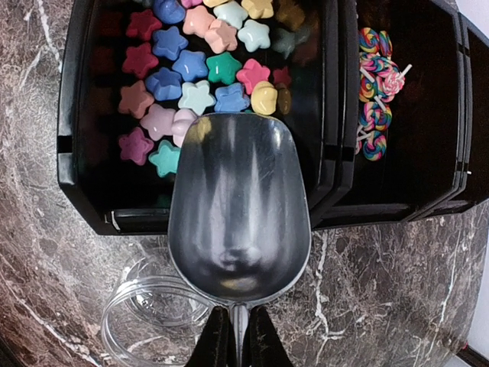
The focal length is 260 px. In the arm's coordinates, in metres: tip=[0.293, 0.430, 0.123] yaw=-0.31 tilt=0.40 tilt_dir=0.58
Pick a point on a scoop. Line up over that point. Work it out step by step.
Scoop: pixel (240, 227)
Where the gripper would land: (238, 316)
Offset right in the image ≈ 0.006 m
Offset up in the image ≈ 0.031 m
Image right, in the arm's axes = (cos(yaw), sin(yaw)) = (cos(-0.31), sin(-0.31)) = (0.952, -0.305)
Image up, in the arm's axes = (-sin(yaw), cos(yaw)) = (0.305, 0.952)
Move = offset right · image right + offset up · image up = 0.006 · (0.952, -0.305) + 0.031 · (0.305, 0.952) = (0.015, 0.028) m
Target = tip + move = (0.293, 0.430) + (0.015, 0.028) = (0.308, 0.458) m
Distance to move = √(0.015² + 0.028²) = 0.032 m
Lined up before moving (within 0.02 m)? 0.032 ≥ 0.02, so no
